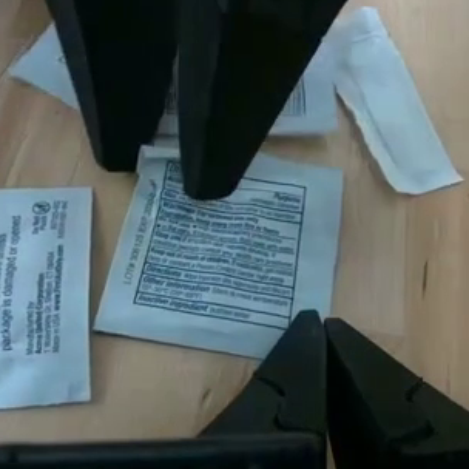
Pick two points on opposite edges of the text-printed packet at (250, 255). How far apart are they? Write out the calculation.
Actual span ≈ 5.0 cm
Edges: (121, 232), (335, 270)
Apparent span = √((335 - 121)² + (270 - 232)²) = 217 px
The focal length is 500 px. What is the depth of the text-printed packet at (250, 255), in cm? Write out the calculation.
Distance from the camera = focal length × actual span / apparent span = 500 × 5.0 / 217 = 11.5 cm
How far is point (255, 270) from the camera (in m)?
0.114
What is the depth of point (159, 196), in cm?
11.7
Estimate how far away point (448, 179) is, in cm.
13.2
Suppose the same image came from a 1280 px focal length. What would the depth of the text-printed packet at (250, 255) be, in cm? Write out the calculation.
Distance from the camera = focal length × actual span / apparent span = 1280 × 5.0 / 217 = 29.5 cm
